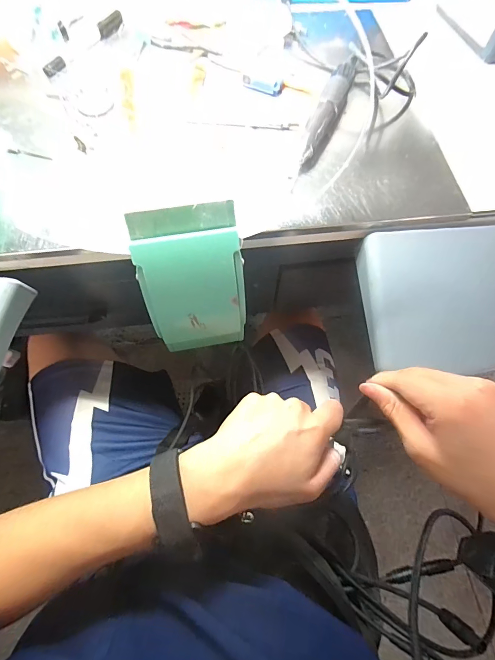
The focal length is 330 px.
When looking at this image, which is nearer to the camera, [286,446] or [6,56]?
[286,446]

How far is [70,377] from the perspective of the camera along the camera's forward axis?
1.701ft

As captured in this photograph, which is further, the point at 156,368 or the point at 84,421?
the point at 156,368

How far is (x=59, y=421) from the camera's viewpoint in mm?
475

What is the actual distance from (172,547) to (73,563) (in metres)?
0.069

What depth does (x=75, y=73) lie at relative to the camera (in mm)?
383

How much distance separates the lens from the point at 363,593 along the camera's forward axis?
301 mm

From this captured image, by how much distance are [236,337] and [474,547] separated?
0.250 metres

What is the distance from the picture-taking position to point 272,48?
423 millimetres

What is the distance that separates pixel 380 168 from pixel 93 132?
298 mm

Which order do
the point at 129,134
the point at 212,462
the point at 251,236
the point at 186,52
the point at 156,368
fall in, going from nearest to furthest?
the point at 212,462 < the point at 251,236 < the point at 129,134 < the point at 186,52 < the point at 156,368

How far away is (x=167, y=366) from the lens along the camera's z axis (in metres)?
0.631

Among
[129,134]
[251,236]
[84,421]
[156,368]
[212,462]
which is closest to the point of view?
[212,462]

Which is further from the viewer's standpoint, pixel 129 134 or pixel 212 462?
pixel 129 134

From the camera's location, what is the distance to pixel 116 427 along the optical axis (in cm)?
48.4

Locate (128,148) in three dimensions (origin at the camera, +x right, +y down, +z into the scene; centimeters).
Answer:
(-12.3, -18.7, 34.4)

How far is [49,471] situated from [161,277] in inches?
14.83

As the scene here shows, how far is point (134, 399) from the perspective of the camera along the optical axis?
60.1 centimetres

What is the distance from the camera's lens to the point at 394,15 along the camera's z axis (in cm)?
47.2

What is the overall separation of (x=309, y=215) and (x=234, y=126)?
14.1 centimetres

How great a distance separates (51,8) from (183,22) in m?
0.154

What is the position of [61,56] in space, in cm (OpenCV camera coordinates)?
(-21.6, -31.9, 38.9)

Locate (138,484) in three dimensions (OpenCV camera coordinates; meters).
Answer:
(-0.081, 0.114, 0.247)
